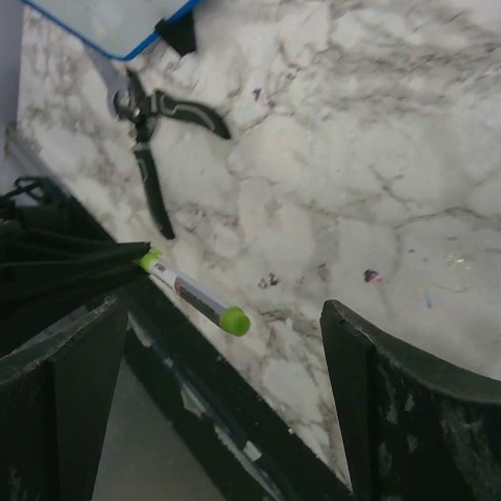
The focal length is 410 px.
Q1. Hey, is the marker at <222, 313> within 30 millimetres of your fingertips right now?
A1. yes

